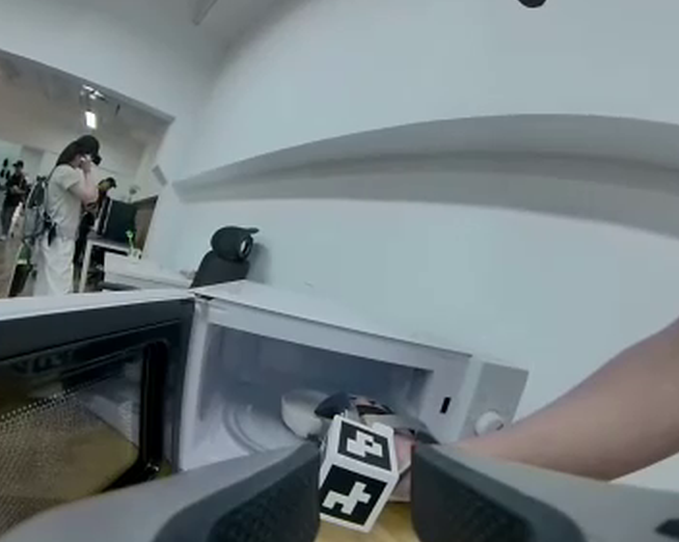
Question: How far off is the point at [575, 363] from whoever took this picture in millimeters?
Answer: 479

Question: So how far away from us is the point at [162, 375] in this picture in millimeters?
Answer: 264

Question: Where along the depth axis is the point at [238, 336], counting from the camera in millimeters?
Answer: 549

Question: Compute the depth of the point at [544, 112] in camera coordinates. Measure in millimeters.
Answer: 488

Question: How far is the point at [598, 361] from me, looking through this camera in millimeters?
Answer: 447

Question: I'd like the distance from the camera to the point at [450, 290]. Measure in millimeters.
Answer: 726

